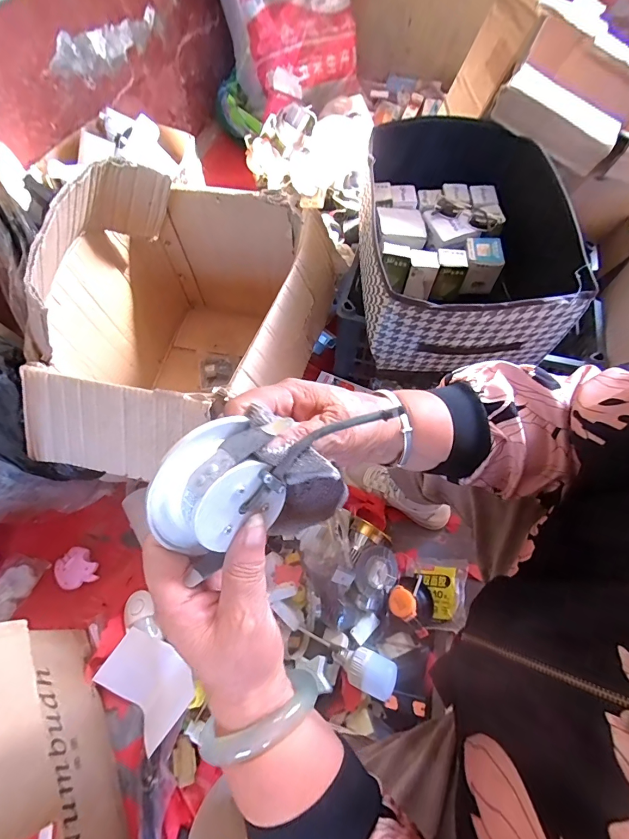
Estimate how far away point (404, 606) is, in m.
0.688
